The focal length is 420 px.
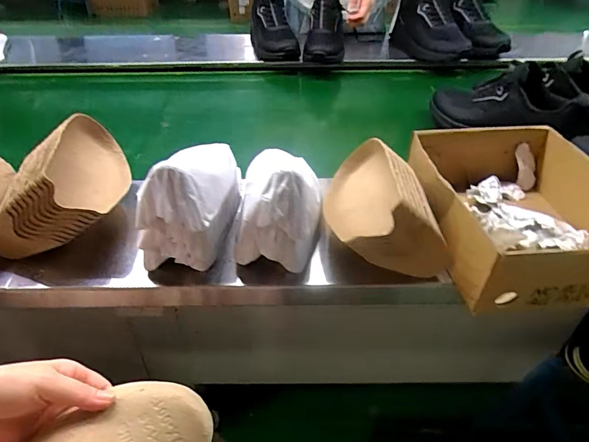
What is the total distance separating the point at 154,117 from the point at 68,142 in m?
0.346

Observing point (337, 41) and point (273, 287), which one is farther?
point (337, 41)

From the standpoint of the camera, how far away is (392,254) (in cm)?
49.9

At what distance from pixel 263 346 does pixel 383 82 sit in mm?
786

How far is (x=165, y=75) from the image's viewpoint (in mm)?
1071

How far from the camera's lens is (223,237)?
1.903 ft

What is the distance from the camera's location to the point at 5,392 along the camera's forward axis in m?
0.328

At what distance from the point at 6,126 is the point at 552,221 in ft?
4.832

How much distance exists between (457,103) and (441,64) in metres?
0.331

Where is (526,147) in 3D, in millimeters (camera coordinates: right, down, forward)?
(350, -112, 648)

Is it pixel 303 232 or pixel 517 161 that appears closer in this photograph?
pixel 303 232

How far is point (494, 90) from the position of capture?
80.0 centimetres

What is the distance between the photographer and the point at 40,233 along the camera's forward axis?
0.513m

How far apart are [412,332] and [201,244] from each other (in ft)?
1.740

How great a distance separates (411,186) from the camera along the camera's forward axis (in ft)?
1.666

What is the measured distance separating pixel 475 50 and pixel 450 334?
715 mm

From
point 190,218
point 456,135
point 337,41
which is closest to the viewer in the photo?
point 190,218

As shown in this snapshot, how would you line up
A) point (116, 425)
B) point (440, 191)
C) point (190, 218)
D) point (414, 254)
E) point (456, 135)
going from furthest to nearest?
point (456, 135), point (440, 191), point (414, 254), point (190, 218), point (116, 425)

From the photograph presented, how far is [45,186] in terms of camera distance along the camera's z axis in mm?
479

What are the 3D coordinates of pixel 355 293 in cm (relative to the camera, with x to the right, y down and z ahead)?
(7.7, 9.1, 53.3)

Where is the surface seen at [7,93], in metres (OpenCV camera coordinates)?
(-0.858, -0.379, 1.205)

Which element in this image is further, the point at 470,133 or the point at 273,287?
the point at 470,133

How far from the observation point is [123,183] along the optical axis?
610 mm
